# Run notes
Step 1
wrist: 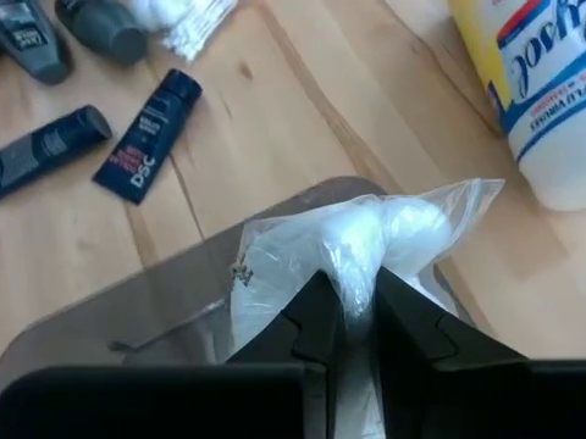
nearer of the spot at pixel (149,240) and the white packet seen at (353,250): The white packet seen at (353,250).
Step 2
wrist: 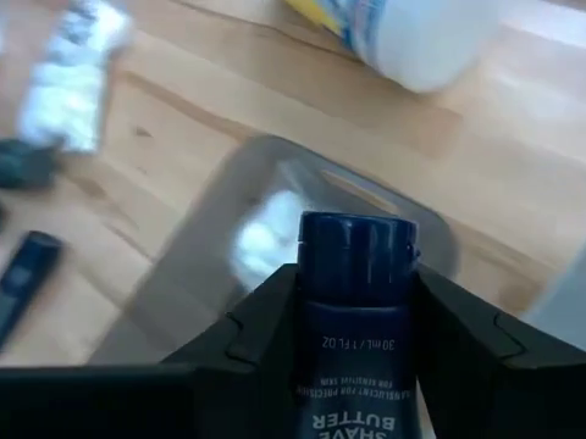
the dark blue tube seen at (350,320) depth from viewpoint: 8.2 cm.
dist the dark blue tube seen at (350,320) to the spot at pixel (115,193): 32.8 cm.
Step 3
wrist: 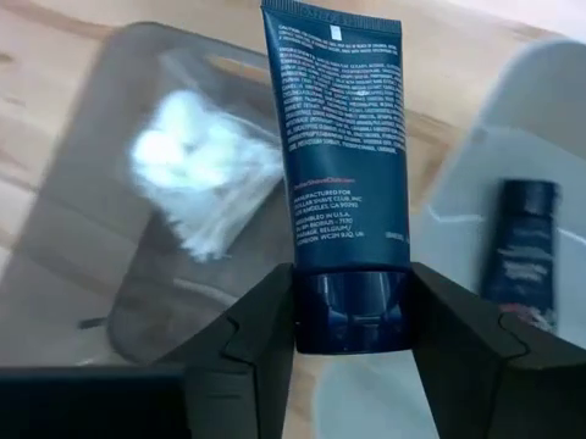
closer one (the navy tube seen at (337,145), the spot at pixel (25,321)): The navy tube seen at (337,145).
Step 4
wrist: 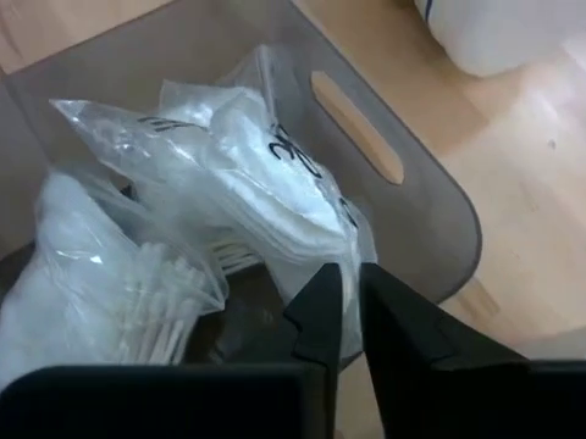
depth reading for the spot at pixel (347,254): 11.7 cm.
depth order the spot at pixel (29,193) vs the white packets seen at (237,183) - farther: The spot at pixel (29,193).
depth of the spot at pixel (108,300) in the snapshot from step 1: 27.4 cm.
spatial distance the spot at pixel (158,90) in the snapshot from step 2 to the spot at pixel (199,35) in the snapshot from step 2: 7.0 cm.
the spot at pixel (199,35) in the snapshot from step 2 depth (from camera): 39.8 cm.
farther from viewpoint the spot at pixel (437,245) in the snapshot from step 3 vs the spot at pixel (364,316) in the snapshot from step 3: The spot at pixel (437,245) in the snapshot from step 3.
